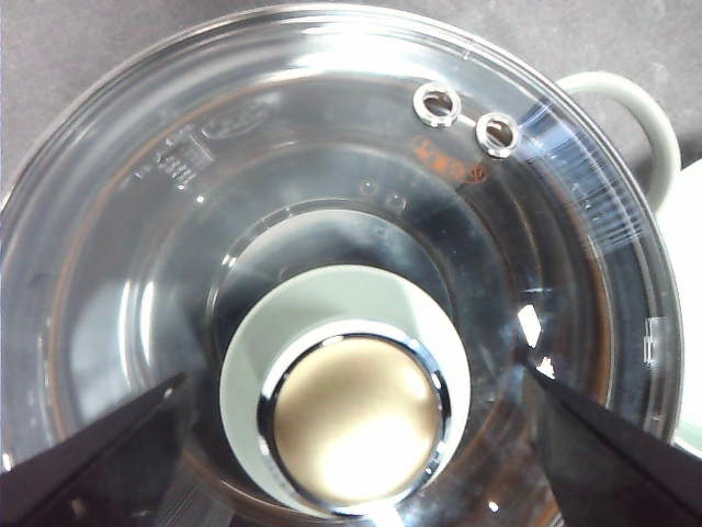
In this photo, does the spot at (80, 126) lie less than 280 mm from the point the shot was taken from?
Yes
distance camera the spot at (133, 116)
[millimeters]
163 mm
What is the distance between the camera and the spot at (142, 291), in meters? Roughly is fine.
0.22 m
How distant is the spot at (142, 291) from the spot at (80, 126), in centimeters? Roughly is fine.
8 cm
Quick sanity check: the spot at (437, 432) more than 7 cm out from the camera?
Yes
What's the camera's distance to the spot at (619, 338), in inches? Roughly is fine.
8 in
